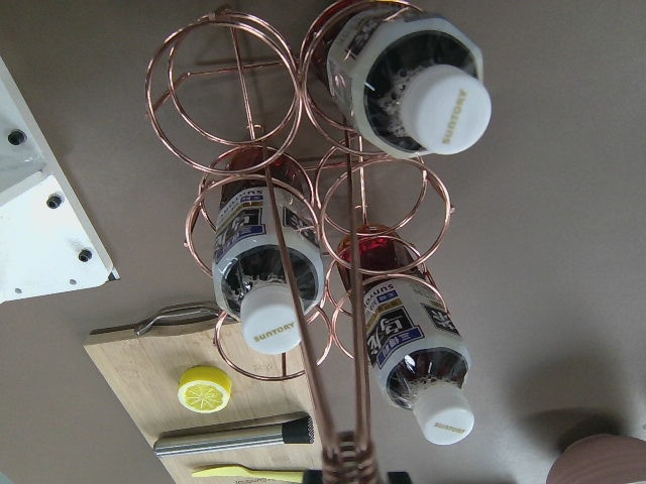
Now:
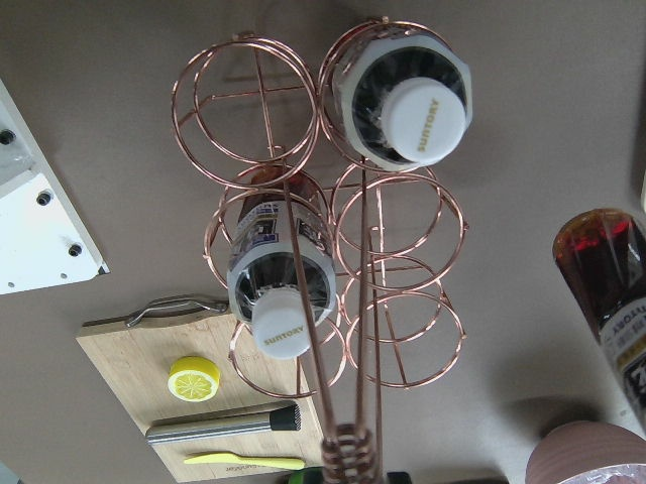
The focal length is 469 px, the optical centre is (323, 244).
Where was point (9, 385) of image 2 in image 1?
[14, 395]
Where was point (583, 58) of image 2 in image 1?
[615, 58]
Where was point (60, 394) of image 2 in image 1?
[65, 404]
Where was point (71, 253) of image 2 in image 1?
[80, 258]
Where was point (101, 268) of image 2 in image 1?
[111, 274]
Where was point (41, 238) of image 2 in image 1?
[51, 242]
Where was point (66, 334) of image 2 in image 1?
[73, 342]
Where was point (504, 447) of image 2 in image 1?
[521, 461]
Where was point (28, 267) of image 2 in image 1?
[36, 273]
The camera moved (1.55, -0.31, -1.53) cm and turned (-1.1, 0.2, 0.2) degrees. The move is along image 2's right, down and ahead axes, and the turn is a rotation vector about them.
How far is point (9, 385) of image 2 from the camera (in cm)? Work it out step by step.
In image 1: (14, 395)
Lens distortion: small
Corrected for the turn = (14, 395) rotated by (1.1, -0.2, -0.2) degrees = (14, 387)
Shift in x = 14 - 9 = 5 px, too small to triangulate
Depth ≈ 60.0 cm
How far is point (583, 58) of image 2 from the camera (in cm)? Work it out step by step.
In image 1: (615, 58)
Lens distortion: small
Corrected for the turn = (615, 58) rotated by (1.1, -0.2, -0.2) degrees = (614, 47)
Shift in x = 614 - 583 = 31 px
Pixels from centre = 614 - 323 = 291 px
Depth = (focal length * move right - pixels from centre * move ahead) / shift = (469 * 1.55 - 291 * (-1.53)) / 31 = (726.95 - (-445.23)) / 31 = 1172.18 / 31 = 37.8 cm
